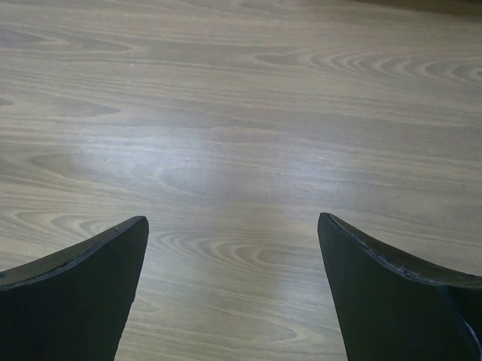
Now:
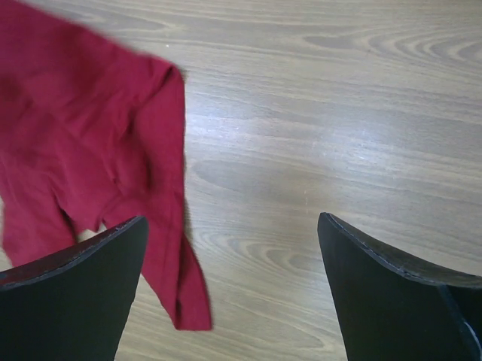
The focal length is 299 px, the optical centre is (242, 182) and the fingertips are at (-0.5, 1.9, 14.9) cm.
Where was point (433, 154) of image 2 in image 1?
[372, 149]
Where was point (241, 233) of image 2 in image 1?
[210, 234]
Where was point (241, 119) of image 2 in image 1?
[205, 128]
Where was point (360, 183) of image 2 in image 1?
[314, 178]
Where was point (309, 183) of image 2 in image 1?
[271, 182]
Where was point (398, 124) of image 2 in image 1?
[341, 125]
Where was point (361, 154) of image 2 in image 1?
[313, 153]
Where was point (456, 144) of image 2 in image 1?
[388, 139]
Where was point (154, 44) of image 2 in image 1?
[120, 64]
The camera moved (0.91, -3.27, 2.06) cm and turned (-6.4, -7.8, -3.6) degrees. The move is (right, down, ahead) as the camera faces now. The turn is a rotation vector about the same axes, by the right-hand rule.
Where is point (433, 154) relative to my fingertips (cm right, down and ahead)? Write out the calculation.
In image 1: (372, 149)
Lens distortion: small
Corrected for the turn = (372, 149) rotated by (6.4, 7.8, 3.6) degrees = (430, 121)
Disparity in y = 121 − 154 = -33 px
Pixels from centre = 121 − 182 = -61 px
Depth = (focal length × move down − pixels from centre × move ahead) ÷ disparity = (299 × (-3.27) − (-61) × 2.06) ÷ (-33) = (-977.73 − (-125.66)) ÷ (-33) = -852.07 ÷ (-33) = 25.8 cm
Right of the camera ≈ 16.7 cm
Down from the camera ≈ -2.5 cm
From the fingertips = (right, down, depth) − fingertips = (16.7, -2.5, 25.8) − (-0.5, 1.9, 14.9) = (17.2, -4.4, 10.9) cm
Between the fingers? no
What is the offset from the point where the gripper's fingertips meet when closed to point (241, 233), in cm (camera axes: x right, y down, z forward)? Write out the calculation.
In image 1: (210, 234)
Lens distortion: small
Corrected for the turn = (210, 234) rotated by (6.4, 7.8, 3.6) degrees = (249, 199)
Disparity in y = 199 − 233 = -34 px
Pixels from centre = 199 − 182 = 17 px
Depth = (focal length × move down − pixels from centre × move ahead) ÷ disparity = (299 × (-3.27) − 17 × 2.06) ÷ (-34) = (-977.73 − 35.02) ÷ (-34) = -1012.75 ÷ (-34) = 29.8 cm
Right of the camera = (x − centre x) × depth ÷ focal length = (241 − 242) × 29.8 ÷ 299 = -0.1 cm
Down from the camera = (y − centre y) × depth ÷ focal length = (233 − 182) × 29.8 ÷ 299 = 5.1 cm
From the fingertips = (right, down, depth) − fingertips = (-0.1, 5.1, 29.8) − (-0.5, 1.9, 14.9) = (0.4, 3.2, 14.9) cm
Between the fingers? no
